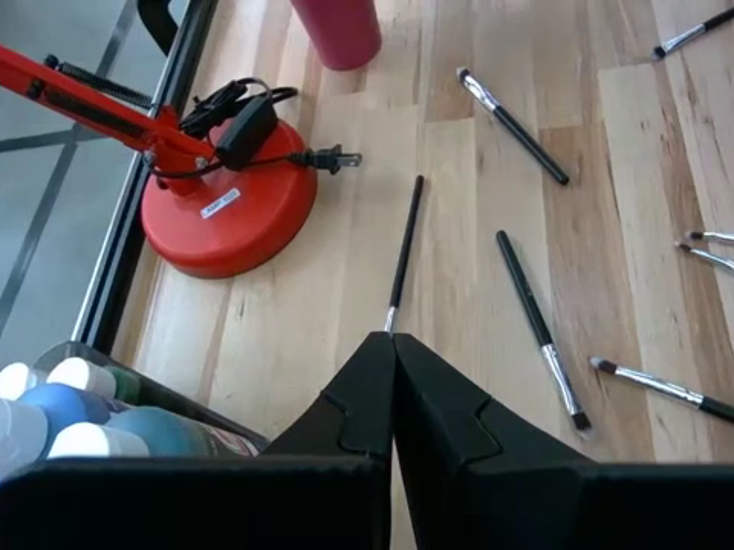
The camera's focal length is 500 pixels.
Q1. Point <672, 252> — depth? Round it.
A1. The depth is 30 cm.

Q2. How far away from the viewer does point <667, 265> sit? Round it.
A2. I'd estimate 30 cm.

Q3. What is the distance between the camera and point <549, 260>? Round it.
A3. Close to 32 cm.

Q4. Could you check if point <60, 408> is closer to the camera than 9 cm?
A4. no

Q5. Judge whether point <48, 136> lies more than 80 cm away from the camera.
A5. yes

